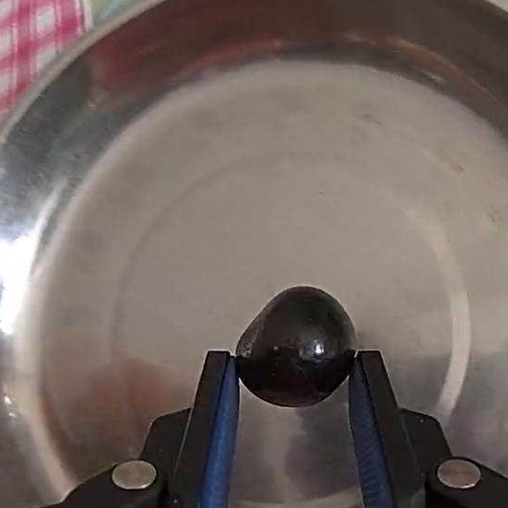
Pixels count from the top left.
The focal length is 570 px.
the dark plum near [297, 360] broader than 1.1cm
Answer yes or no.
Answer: Yes
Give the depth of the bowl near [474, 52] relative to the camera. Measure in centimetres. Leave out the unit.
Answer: 16.3
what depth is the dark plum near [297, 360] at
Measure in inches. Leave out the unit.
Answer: 4.4
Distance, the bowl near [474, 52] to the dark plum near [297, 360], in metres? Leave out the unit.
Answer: 0.110
